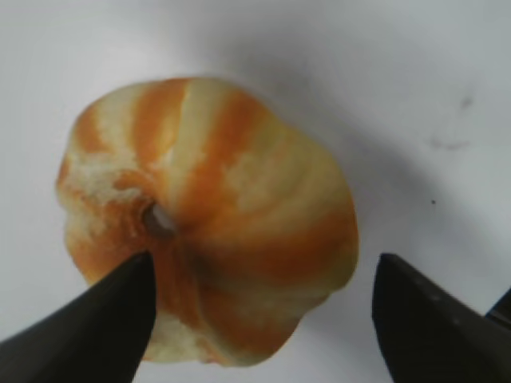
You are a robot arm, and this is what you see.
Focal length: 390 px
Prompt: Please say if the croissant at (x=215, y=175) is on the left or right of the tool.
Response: left

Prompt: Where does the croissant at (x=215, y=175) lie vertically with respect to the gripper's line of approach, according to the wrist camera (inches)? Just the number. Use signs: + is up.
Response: +1.5

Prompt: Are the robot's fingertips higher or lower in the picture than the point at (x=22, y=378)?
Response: higher

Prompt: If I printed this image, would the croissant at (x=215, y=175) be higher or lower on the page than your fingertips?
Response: higher

